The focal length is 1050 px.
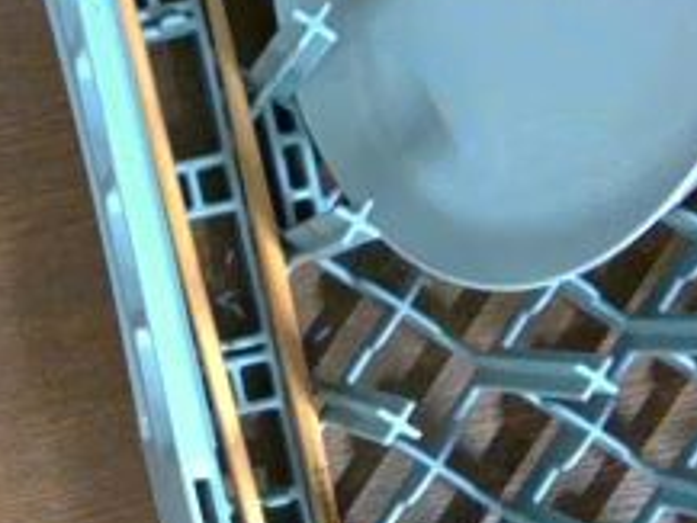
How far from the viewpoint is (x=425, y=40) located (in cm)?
32.0

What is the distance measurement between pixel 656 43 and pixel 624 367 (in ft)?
0.542

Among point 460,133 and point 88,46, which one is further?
point 460,133

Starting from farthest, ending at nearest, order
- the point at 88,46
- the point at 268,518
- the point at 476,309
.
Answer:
1. the point at 476,309
2. the point at 268,518
3. the point at 88,46

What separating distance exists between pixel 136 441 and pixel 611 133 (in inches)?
7.47

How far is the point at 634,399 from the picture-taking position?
39.5cm

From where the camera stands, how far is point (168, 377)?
0.868 ft

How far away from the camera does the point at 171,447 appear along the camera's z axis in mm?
276

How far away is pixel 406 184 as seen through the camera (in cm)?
32.4

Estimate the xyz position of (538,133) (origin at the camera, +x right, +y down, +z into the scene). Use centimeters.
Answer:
(4.4, -3.1, 27.9)

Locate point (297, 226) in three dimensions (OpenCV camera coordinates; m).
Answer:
(-0.017, -0.011, 0.330)

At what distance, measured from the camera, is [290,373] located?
35.2 cm

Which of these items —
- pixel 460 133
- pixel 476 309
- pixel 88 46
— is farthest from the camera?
pixel 476 309

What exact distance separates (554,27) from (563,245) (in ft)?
0.170

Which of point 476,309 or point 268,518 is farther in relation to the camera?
point 476,309

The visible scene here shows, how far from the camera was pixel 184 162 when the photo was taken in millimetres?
359

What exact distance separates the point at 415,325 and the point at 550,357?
0.059 m

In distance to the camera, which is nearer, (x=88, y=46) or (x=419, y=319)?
(x=88, y=46)

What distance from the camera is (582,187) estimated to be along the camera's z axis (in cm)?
26.4

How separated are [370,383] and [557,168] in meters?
0.125

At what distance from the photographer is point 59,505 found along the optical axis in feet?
1.157

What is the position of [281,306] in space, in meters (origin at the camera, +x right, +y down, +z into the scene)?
(-0.023, 0.015, 0.353)

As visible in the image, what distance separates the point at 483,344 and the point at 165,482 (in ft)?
0.415
